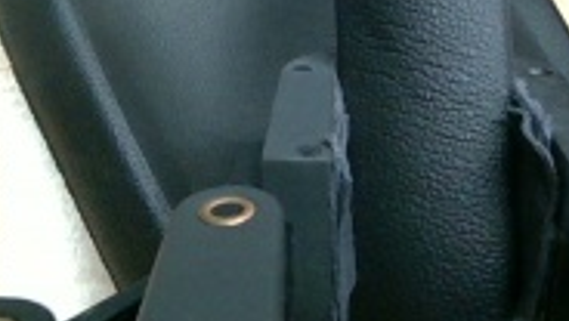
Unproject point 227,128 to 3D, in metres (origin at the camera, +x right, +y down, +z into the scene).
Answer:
(-0.009, -0.005, 0.109)

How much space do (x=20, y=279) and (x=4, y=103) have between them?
0.040 m

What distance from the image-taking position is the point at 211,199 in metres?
0.076

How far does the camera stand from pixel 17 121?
0.521 ft

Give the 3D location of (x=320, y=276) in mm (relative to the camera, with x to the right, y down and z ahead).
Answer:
(4, 13, 77)

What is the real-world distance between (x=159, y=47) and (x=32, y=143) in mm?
65

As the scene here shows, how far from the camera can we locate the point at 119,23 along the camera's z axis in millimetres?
104

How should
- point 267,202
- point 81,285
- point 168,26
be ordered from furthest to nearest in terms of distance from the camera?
point 81,285
point 168,26
point 267,202

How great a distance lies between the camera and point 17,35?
95 mm

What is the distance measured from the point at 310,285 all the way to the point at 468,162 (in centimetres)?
2.4

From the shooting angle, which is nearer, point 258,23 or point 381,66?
point 381,66

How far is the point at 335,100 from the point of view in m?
0.084

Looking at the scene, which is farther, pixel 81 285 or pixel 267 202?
pixel 81 285

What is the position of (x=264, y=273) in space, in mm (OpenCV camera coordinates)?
(-2, 10, 64)

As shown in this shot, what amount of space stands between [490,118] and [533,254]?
1.7cm

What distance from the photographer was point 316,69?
91mm

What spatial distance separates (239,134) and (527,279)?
0.050 metres

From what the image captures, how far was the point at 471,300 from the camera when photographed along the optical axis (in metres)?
0.083

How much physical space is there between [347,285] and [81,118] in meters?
0.042

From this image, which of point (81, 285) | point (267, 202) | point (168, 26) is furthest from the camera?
point (81, 285)

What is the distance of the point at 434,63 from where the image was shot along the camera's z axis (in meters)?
0.080

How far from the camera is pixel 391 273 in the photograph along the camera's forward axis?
0.277 feet
